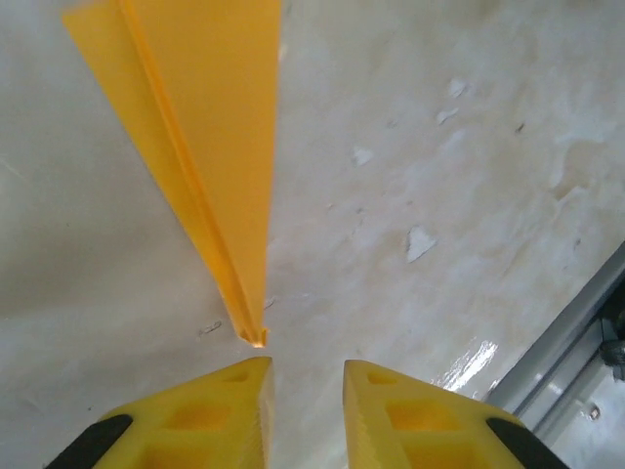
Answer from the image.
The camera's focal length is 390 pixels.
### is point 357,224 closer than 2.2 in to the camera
No

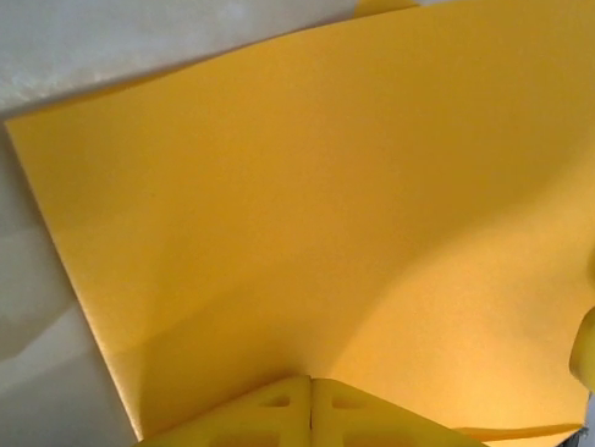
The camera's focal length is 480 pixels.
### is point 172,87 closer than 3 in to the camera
Yes

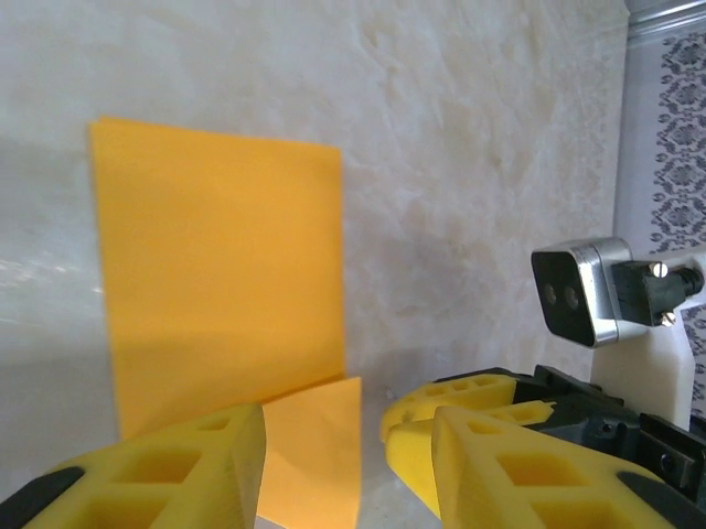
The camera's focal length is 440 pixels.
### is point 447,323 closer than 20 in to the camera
Yes

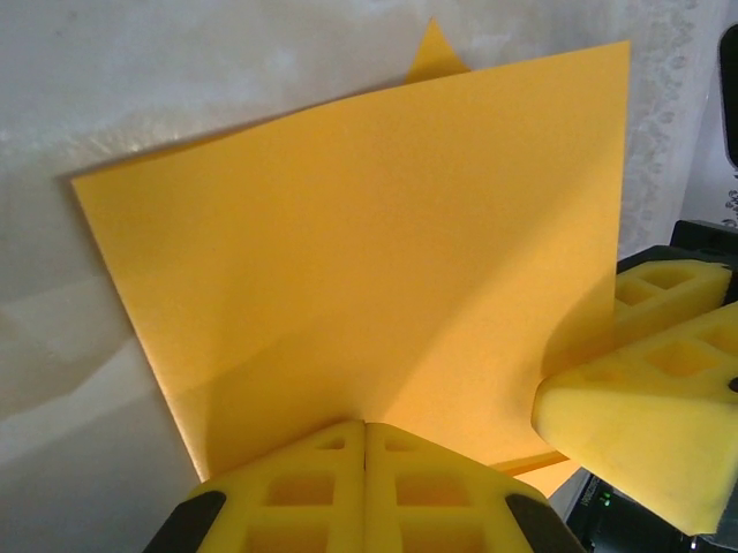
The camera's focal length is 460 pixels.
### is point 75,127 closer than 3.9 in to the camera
Yes

